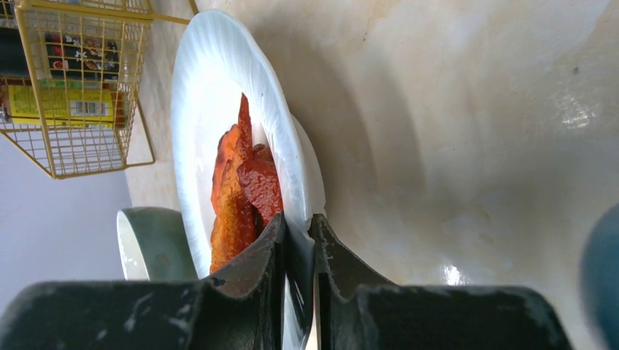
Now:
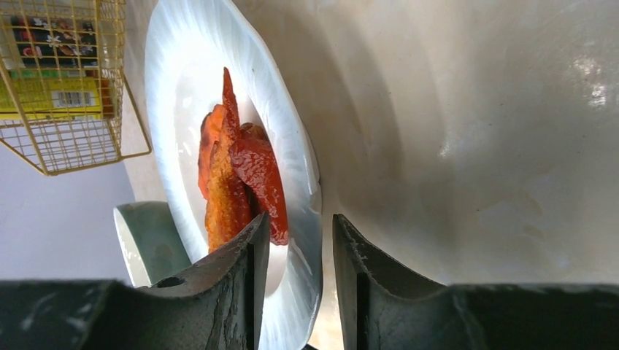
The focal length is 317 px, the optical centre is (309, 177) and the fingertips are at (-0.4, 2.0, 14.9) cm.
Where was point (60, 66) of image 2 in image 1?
[83, 79]
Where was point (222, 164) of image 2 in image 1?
[232, 182]
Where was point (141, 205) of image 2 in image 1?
[143, 210]
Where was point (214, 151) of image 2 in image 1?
[226, 169]
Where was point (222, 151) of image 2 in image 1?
[233, 170]
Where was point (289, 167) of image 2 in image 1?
[289, 191]
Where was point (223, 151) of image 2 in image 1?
[234, 170]
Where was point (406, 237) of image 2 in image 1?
[387, 242]
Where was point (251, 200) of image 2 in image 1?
[257, 220]
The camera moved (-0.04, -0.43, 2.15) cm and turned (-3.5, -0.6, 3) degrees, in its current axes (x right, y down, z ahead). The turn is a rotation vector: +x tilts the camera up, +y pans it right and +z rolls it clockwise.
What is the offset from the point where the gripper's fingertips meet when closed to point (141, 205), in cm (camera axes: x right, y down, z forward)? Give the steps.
In image 1: (143, 210)
Lens distortion: small
Corrected for the turn = (143, 210) rotated by (3.5, 0.6, -3) degrees = (149, 199)
Disparity in x = 149 - 141 = 8 px, too small to triangulate
Depth: about 28.6 cm
Right of the camera: about -15.3 cm
Down from the camera: about 2.6 cm
Offset = (right, down, depth) - fingertips = (-15.3, 2.6, 28.6) - (-0.4, 2.0, 14.9) = (-14.9, 0.6, 13.7) cm
Is that point where the fingertips would close? no
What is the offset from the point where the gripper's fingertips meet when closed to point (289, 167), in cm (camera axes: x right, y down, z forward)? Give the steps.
In image 1: (289, 191)
Lens distortion: small
Corrected for the turn = (289, 191) rotated by (3.5, 0.6, -3) degrees = (293, 173)
Disparity in y = 173 - 167 = 6 px, too small to triangulate
Depth: about 12.9 cm
Right of the camera = (x - centre x) * depth / focal length = (289 - 309) * 12.9 / 317 = -0.8 cm
Down from the camera = (y - centre y) * depth / focal length = (167 - 177) * 12.9 / 317 = -0.4 cm
Offset = (right, down, depth) - fingertips = (-0.8, -0.4, 12.9) - (-0.4, 2.0, 14.9) = (-0.4, -2.4, -2.0) cm
Is that point where the fingertips would close? no
